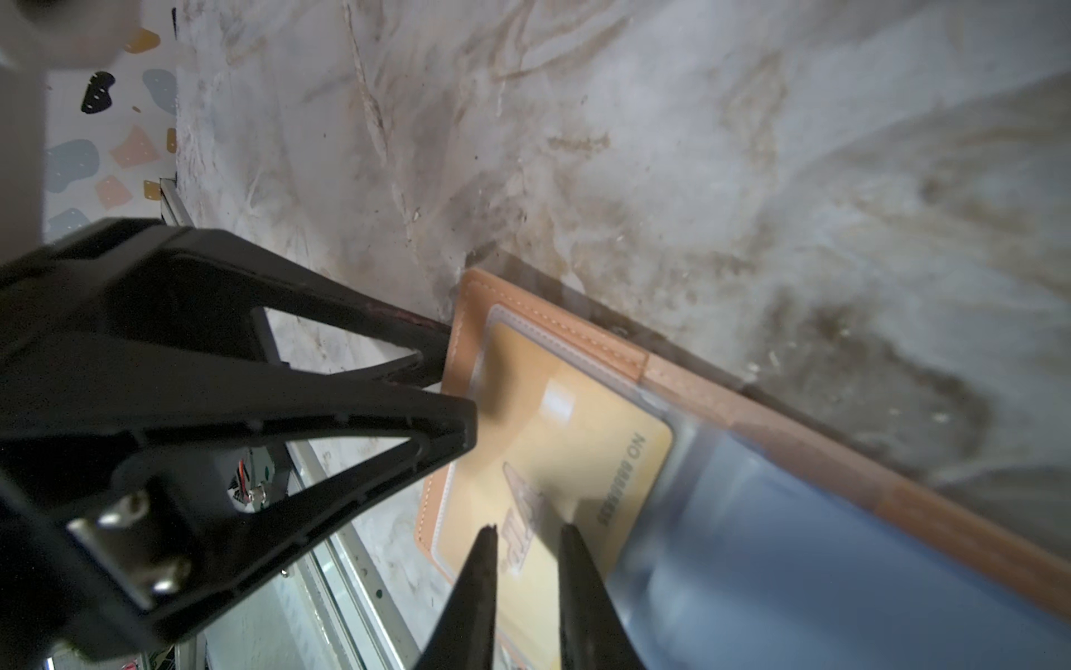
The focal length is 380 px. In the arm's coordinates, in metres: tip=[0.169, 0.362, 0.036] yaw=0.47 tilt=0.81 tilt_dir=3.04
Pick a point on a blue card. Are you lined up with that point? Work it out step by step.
Blue card: pixel (812, 568)
Where the gripper would land, going straight down: (547, 530)
Error right in the image ≈ 0.056 m
Error up in the image ≈ 0.012 m, after correcting for the viewing angle (in raw pixels, the point is below the landing spot)
Image right, in the arm's axes = (cos(yaw), sin(yaw)) = (cos(0.47), sin(0.47)) = (0.892, 0.453)
Image up, in the arm's axes = (-sin(yaw), cos(yaw)) = (-0.453, 0.892)
Move = error right × image right + error up × image up = 0.056 × (0.892, 0.453) + 0.012 × (-0.453, 0.892) = (0.045, 0.036) m
Target = tip + move = (0.169, 0.362) + (0.045, 0.036) = (0.214, 0.398) m
Distance to move = √(0.045² + 0.036²) = 0.058 m
Lined up (within 0.02 m)? 0.058 ≥ 0.02, so no
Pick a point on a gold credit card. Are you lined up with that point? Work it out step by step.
Gold credit card: pixel (579, 464)
Where the gripper would land, going straight down: (547, 530)
Error right in the image ≈ 0.009 m
Error up in the image ≈ 0.019 m
Image right, in the arm's axes = (cos(yaw), sin(yaw)) = (cos(0.47), sin(0.47)) = (0.892, 0.453)
Image up, in the arm's axes = (-sin(yaw), cos(yaw)) = (-0.453, 0.892)
Move = error right × image right + error up × image up = 0.009 × (0.892, 0.453) + 0.019 × (-0.453, 0.892) = (-0.001, 0.021) m
Target = tip + move = (0.169, 0.362) + (-0.001, 0.021) = (0.168, 0.383) m
Distance to move = √((-0.001)² + 0.021²) = 0.021 m
Lined up (within 0.02 m)? 0.021 ≥ 0.02, so no
